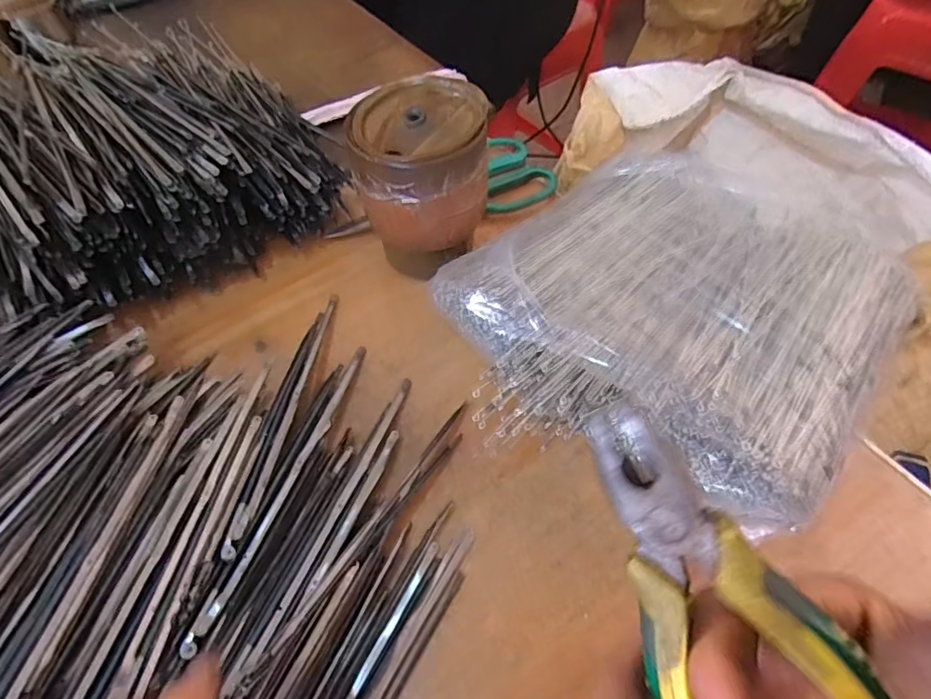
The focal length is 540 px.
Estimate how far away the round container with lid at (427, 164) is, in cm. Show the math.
Edge pixels: (420, 75), (420, 279)
Real span: about 13.7 cm
Span in pixels = 279 - 75 = 204 px
Distance from the camera = focal length * real span / span in pixels = 540 * 13.7 / 204 = 36.3 cm
